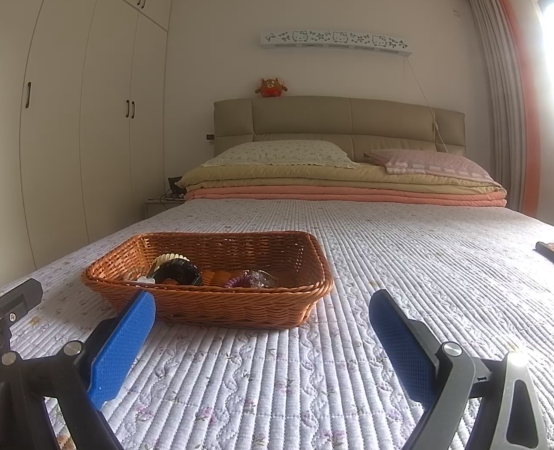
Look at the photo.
1. Quick one: depth of pixel (x=185, y=28) in centimeters? Round it.
171
2. If you measured straight from pixel (x=50, y=225) to pixel (x=143, y=395) with a ruler, what would you get in centimeters? Round it.
124
3. Is pixel (x=119, y=172) farther from the camera than pixel (x=349, y=168), or is it the other way around?
pixel (x=119, y=172)
4. Quick one: pixel (x=386, y=227) nearer the lens than pixel (x=50, y=225)? True or false?
true
5. What depth does the camera see pixel (x=143, y=395) at in centimeters? Round it.
16
6. Estimate the distance between the camera and pixel (x=227, y=312). In centimeters, please. Round it.
26
7. Based on this photo, what's the distance between pixel (x=227, y=312) and pixel (x=386, y=227) in centimeters? Round it.
57
